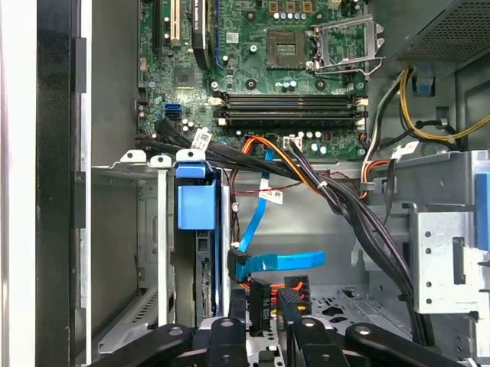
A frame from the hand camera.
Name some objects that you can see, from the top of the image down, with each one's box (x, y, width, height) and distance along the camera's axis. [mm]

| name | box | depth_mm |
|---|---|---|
| green motherboard | [138, 0, 228, 160] | 325 |
| silver metal bracket | [312, 15, 72, 61] | 318 |
| yellow cable | [400, 70, 90, 71] | 309 |
| blue plastic latch | [415, 76, 19, 20] | 336 |
| black RAM slot | [220, 93, 134, 9] | 308 |
| black RAM slot | [224, 102, 126, 10] | 312 |
| black RAM slot | [225, 114, 132, 14] | 302 |
| black cable bundle | [137, 119, 158, 59] | 273 |
| black cable bundle | [289, 145, 146, 201] | 222 |
| silver metal bracket | [176, 149, 30, 13] | 180 |
| silver metal bracket | [119, 150, 27, 14] | 180 |
| silver metal bracket | [149, 155, 23, 14] | 181 |
| blue plastic latch | [176, 163, 30, 15] | 177 |
| blue plastic latch | [475, 172, 15, 79] | 174 |
| blue plastic latch | [178, 180, 39, 50] | 180 |
| silver metal bracket | [410, 212, 80, 150] | 180 |

